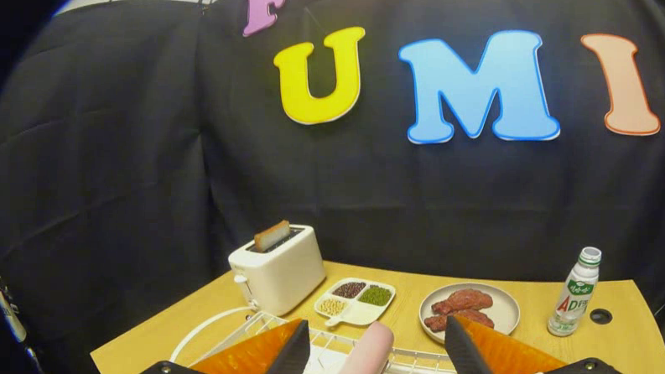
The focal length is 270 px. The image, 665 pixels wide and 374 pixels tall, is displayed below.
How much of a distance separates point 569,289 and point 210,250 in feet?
3.972

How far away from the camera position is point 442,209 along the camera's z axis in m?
0.629

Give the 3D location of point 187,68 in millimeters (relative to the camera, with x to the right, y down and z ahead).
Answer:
(-642, -588, 953)

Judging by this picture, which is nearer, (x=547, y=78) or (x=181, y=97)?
(x=547, y=78)

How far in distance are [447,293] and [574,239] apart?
34.2 cm

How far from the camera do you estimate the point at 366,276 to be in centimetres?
67.3

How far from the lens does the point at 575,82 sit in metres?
0.387

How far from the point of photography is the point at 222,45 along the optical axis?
919 mm

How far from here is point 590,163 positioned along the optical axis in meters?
0.400

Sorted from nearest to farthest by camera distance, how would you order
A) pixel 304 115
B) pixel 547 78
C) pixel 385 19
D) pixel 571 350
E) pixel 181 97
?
pixel 571 350 < pixel 547 78 < pixel 385 19 < pixel 304 115 < pixel 181 97

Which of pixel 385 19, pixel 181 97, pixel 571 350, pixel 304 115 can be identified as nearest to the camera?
pixel 571 350

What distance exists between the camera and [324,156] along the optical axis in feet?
2.603

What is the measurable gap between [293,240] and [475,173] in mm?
454

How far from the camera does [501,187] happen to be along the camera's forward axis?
0.537 meters

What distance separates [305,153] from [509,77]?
0.604 meters

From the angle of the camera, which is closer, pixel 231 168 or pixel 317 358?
pixel 317 358

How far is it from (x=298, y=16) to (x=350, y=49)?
29.2cm

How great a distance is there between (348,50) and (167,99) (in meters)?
0.741

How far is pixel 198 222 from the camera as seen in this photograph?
41.07 inches

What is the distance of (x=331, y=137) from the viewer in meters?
0.773

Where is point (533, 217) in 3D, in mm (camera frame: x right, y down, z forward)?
(449, 70, 496)

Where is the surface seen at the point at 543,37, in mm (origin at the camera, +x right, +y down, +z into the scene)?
(458, -433, 405)

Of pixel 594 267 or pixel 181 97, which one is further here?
pixel 181 97
